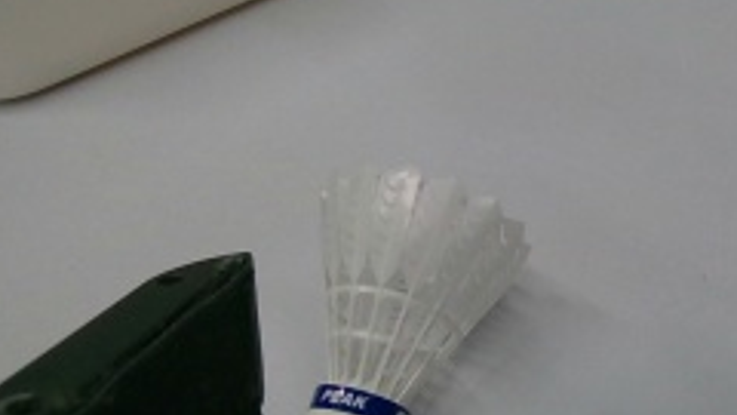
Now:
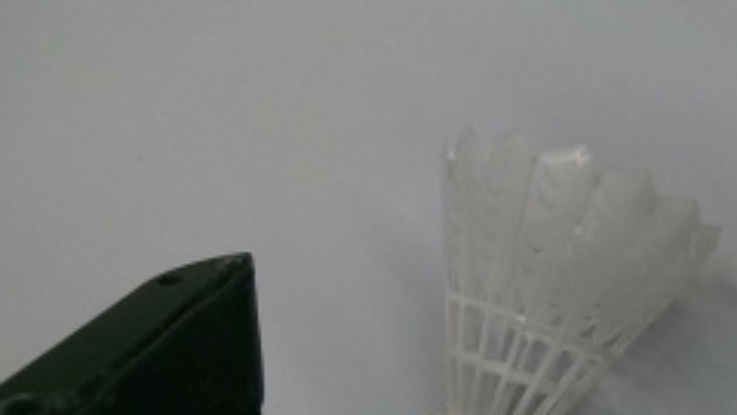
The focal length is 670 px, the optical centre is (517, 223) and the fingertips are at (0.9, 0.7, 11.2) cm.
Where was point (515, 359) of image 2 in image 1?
[375, 324]
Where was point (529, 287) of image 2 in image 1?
[381, 264]
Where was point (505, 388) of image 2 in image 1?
[369, 348]
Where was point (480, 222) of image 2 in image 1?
[345, 229]
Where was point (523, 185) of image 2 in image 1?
[372, 194]
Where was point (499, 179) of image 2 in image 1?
[355, 195]
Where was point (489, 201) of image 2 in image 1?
[350, 211]
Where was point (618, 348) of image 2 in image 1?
[466, 327]
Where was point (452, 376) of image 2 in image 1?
[330, 351]
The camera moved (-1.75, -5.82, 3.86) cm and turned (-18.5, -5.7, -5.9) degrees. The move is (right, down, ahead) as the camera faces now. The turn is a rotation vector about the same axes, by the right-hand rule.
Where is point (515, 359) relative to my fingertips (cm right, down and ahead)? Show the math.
Match in image 1: (375, 324)
Lens distortion: small
With the camera's turn undone = (375, 324) rotated by (18.5, 5.7, 5.9) degrees = (445, 94)
Shift in y = 94 - 359 = -265 px
Pixels from centre = 94 - 223 = -129 px
Depth = (focal length * move down - pixels from centre * move ahead) / shift = (670 * (-5.82) - (-129) * 3.86) / (-265) = (-3899.4 - (-497.94)) / (-265) = -3401.46 / (-265) = 12.8 cm
Right of the camera = (x - centre x) * depth / focal length = (515 - 517) * 12.8 / 670 = 0.0 cm
Down from the camera = (y - centre y) * depth / focal length = (359 - 223) * 12.8 / 670 = 2.6 cm
Offset = (right, down, depth) - fingertips = (0.0, 2.6, 12.8) - (0.9, 0.7, 11.2) = (-0.9, 1.9, 1.6) cm
Would the fingertips close on that exact spot? no
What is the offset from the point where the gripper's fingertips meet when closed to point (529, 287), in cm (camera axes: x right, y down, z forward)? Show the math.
Match in image 1: (381, 264)
Lens distortion: small
With the camera's turn undone = (381, 264) rotated by (18.5, 5.7, 5.9) degrees = (454, 33)
Shift in y = 33 - 287 = -254 px
Pixels from centre = 33 - 223 = -190 px
Depth = (focal length * move down - pixels from centre * move ahead) / shift = (670 * (-5.82) - (-190) * 3.86) / (-254) = (-3899.4 - (-733.4)) / (-254) = -3166 / (-254) = 12.5 cm
Right of the camera = (x - centre x) * depth / focal length = (529 - 517) * 12.5 / 670 = 0.2 cm
Down from the camera = (y - centre y) * depth / focal length = (287 - 223) * 12.5 / 670 = 1.2 cm
Offset = (right, down, depth) - fingertips = (0.2, 1.2, 12.5) - (0.9, 0.7, 11.2) = (-0.7, 0.5, 1.3) cm
Would the fingertips close on that exact spot? maybe
